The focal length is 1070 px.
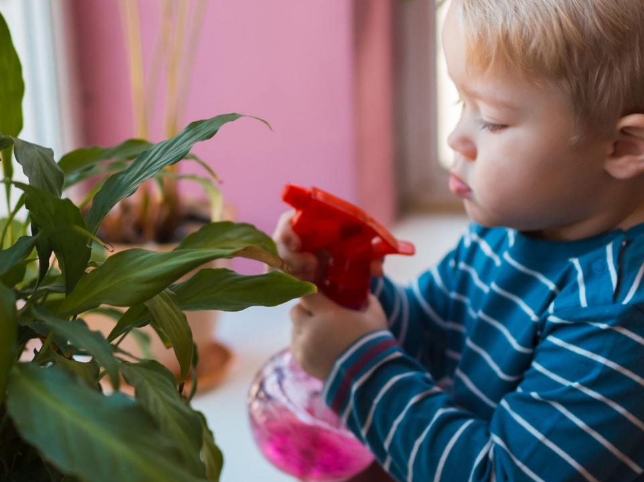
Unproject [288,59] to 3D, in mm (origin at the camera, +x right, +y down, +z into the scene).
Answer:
(-50, -272, 1597)

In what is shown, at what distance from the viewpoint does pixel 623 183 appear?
33.9 inches

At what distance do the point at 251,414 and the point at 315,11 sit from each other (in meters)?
0.76

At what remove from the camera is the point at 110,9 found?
1614mm

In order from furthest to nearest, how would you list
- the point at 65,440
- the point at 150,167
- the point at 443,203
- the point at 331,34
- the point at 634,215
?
the point at 443,203 > the point at 331,34 > the point at 634,215 > the point at 150,167 > the point at 65,440

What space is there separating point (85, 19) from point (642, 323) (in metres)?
1.08

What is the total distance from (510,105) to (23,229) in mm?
385

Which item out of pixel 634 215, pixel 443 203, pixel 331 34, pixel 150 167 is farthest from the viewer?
pixel 443 203

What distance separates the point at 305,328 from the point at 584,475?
26 centimetres

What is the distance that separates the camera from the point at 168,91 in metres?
1.40

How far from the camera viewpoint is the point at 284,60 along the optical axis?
160cm

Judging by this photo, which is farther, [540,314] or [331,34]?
[331,34]

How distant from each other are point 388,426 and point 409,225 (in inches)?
42.6

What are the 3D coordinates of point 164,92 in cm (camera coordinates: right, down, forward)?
(-24, -23, 164)

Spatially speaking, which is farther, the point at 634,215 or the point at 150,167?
the point at 634,215

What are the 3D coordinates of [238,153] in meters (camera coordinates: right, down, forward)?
(-0.13, -0.14, 1.65)

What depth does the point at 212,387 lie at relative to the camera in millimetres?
1398

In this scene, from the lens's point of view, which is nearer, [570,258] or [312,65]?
[570,258]

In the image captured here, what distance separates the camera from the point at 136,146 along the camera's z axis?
81 centimetres

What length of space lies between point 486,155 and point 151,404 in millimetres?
365

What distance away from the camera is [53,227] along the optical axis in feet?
2.10

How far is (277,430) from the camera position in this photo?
98 cm

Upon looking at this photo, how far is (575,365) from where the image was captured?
824mm
